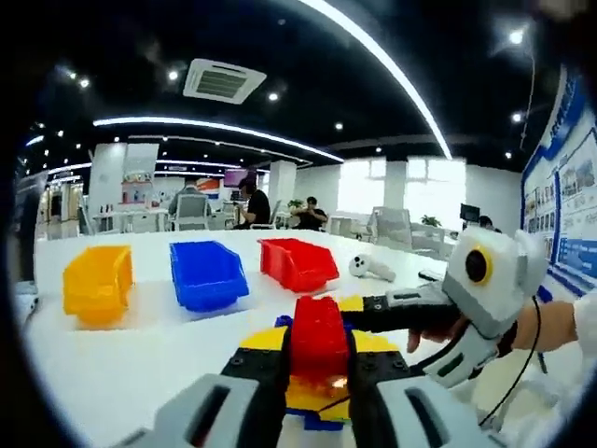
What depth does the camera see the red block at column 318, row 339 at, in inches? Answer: Approximately 3.8 inches.
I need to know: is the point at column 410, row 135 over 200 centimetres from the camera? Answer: Yes.
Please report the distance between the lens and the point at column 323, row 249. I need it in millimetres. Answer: Approximately 446 millimetres.
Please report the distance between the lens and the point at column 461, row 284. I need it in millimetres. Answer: Approximately 120 millimetres.
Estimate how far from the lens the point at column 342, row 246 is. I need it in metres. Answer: Approximately 0.918 metres.
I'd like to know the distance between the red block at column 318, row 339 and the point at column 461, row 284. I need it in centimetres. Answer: Approximately 11.8 centimetres.
